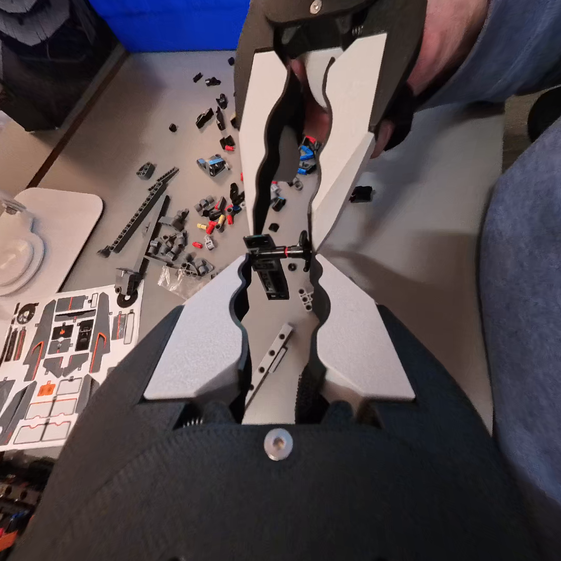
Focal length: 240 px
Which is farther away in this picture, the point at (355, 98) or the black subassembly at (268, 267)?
the black subassembly at (268, 267)
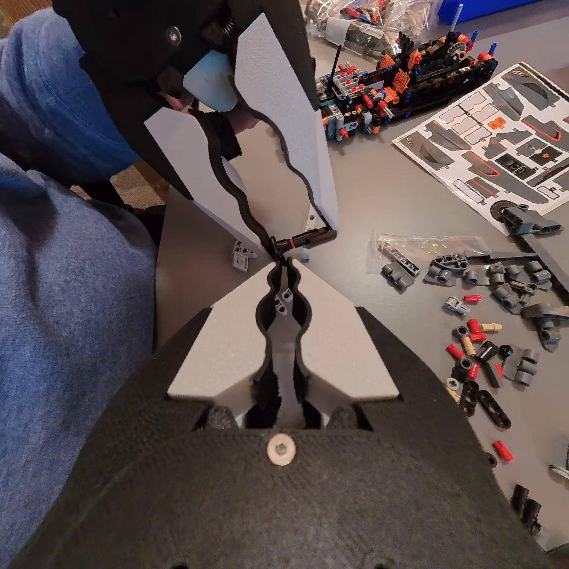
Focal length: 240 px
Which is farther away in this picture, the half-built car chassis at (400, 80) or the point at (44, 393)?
the half-built car chassis at (400, 80)
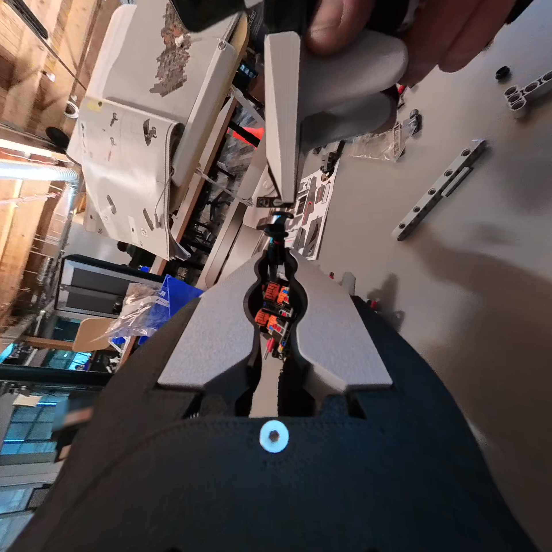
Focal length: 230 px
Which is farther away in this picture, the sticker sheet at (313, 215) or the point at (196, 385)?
the sticker sheet at (313, 215)
